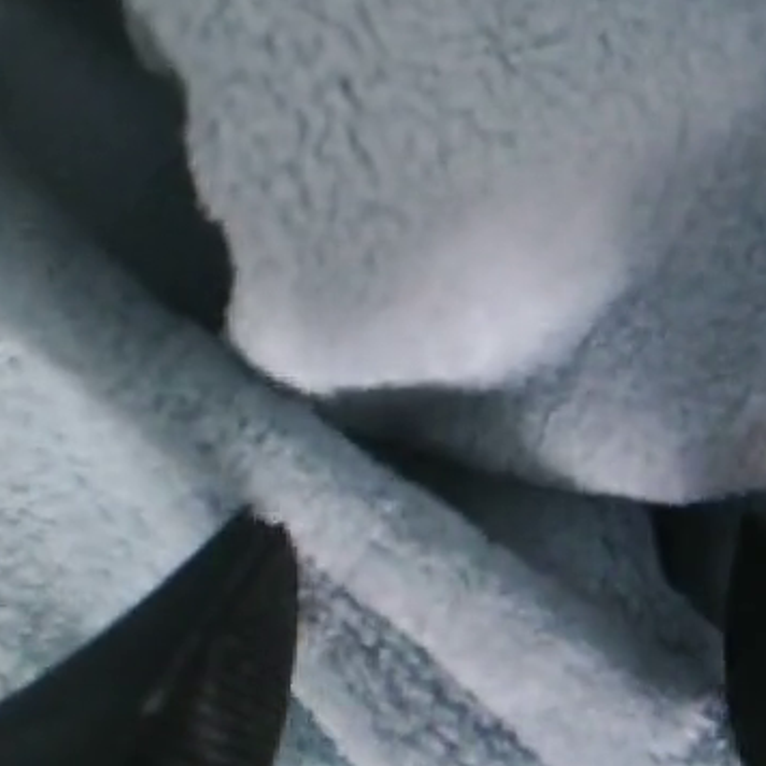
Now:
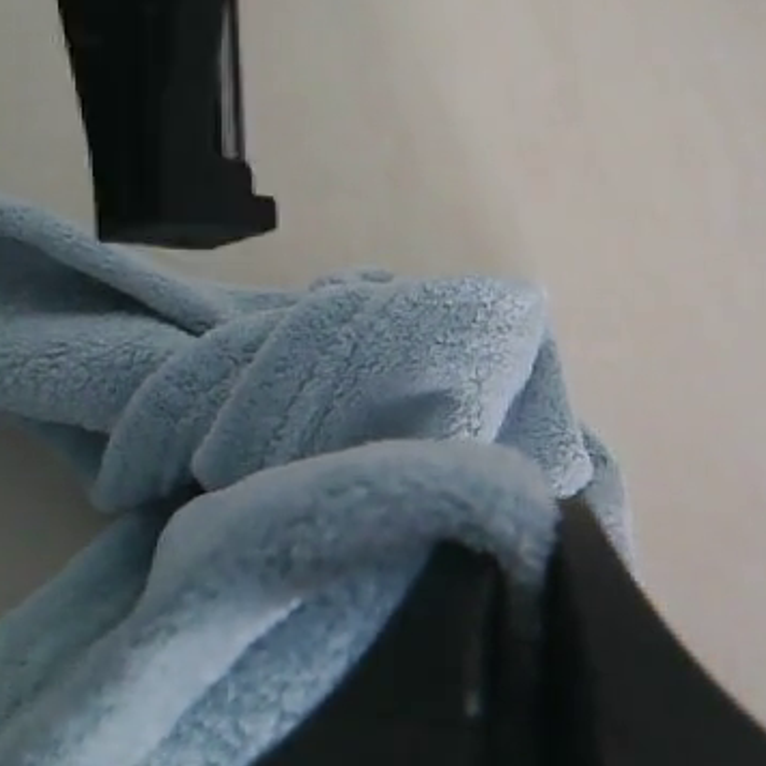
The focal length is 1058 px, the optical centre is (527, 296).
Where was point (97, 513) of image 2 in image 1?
out of view
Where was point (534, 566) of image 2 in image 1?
on the gripper
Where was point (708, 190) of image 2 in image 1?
out of view
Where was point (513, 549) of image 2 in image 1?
on the gripper
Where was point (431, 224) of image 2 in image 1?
out of view
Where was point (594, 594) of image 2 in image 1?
on the gripper
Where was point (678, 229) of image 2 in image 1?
out of view
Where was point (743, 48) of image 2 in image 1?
out of view
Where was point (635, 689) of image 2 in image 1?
on the gripper
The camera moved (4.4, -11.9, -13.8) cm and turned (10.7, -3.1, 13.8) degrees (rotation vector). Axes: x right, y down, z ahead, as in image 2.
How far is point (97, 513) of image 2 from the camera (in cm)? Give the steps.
Match in image 1: out of view, so can't triangulate
Depth by eye ≈ 34.5 cm
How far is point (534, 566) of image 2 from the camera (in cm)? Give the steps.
Match in image 1: it moves with the camera, so can't triangulate
Depth by eye ≈ 10.3 cm
